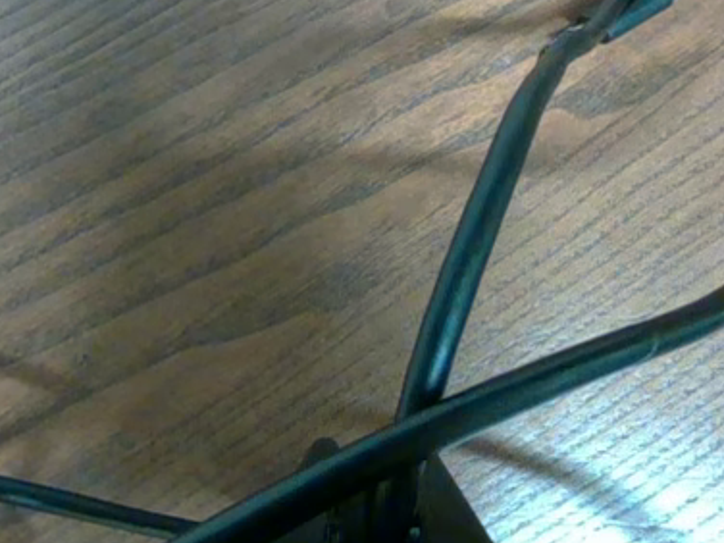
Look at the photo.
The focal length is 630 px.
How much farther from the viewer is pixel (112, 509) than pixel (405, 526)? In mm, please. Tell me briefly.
Close to 76mm.

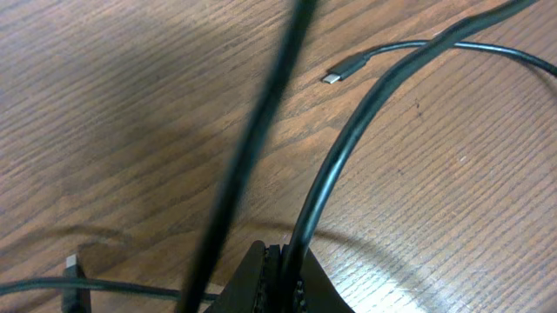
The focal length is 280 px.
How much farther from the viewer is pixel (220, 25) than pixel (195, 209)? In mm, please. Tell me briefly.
Close to 27mm.

